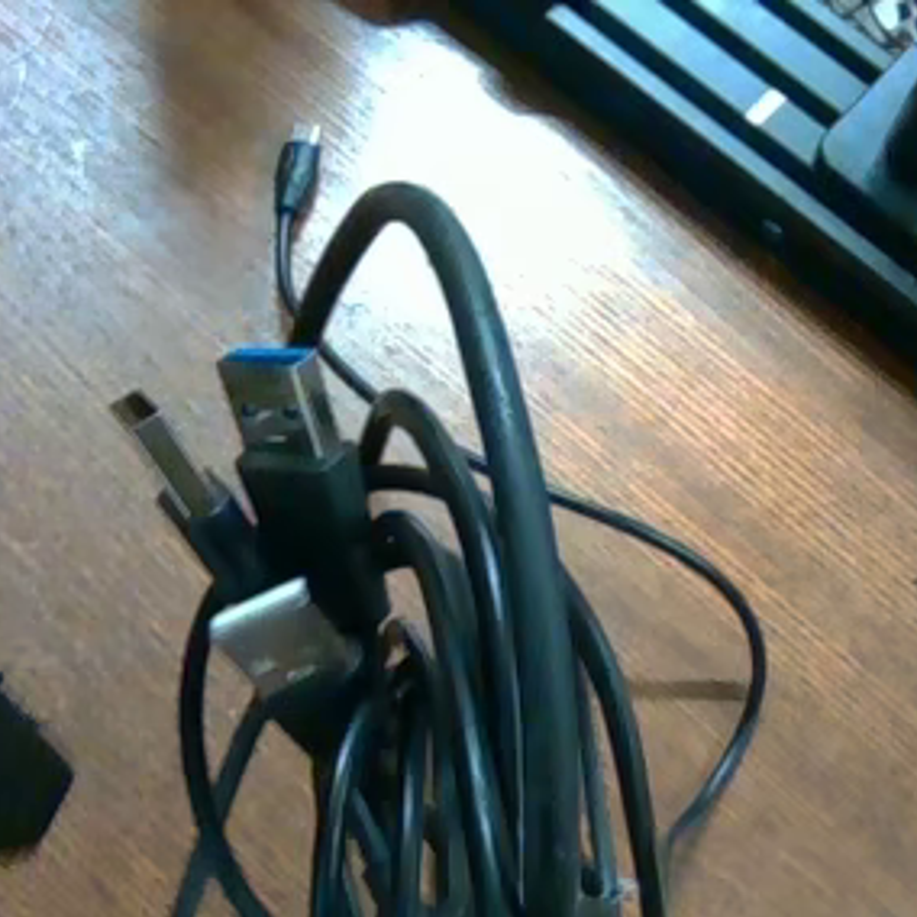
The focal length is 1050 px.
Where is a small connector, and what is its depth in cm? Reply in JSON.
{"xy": [269, 372], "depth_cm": 12.0}
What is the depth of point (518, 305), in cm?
27.5
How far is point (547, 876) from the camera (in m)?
0.086
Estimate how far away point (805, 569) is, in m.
0.264
